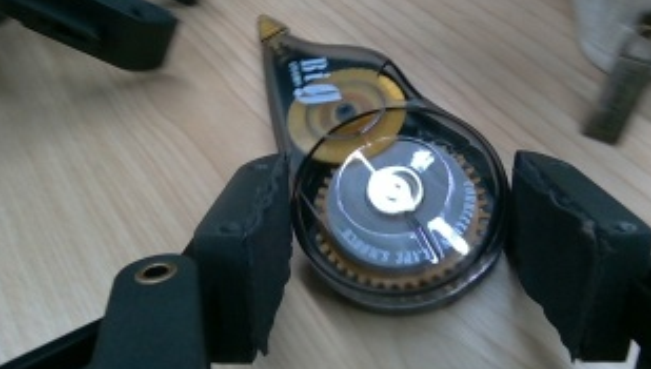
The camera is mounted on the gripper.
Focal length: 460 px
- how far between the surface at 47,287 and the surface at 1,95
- They're about 8.4 centimetres apart.
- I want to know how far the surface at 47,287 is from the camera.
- Roughly 12.7 centimetres from the viewpoint.
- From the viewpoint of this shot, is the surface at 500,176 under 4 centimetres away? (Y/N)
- N
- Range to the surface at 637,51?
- About 10.4 centimetres.
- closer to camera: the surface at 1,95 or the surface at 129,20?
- The closer one is the surface at 129,20.
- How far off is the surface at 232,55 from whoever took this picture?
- I'd estimate 15.6 centimetres.
